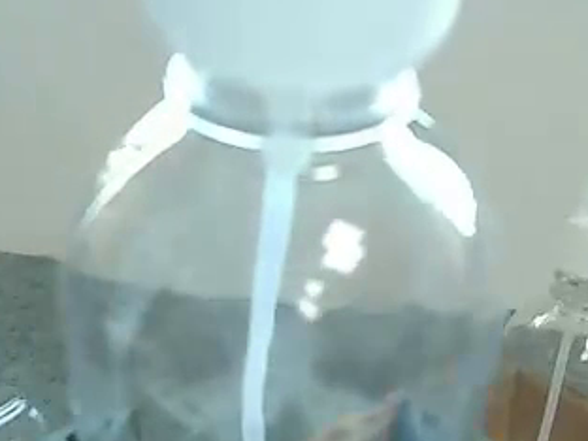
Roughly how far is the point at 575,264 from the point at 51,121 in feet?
1.010

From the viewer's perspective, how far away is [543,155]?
447 millimetres

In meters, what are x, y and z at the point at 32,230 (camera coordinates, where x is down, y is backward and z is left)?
(0.006, -0.501, 0.156)

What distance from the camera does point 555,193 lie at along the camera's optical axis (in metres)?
0.454

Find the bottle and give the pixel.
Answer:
[276, 300]

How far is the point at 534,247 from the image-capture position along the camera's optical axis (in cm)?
46.8

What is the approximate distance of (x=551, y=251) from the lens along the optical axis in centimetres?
46.7

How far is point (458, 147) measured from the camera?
0.451 meters

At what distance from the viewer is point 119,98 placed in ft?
1.521

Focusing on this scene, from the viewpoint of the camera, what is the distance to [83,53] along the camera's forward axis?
0.456m

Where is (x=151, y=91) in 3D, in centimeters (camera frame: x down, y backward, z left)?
(-7.0, -46.0, 7.7)

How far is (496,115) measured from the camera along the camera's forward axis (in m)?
0.443
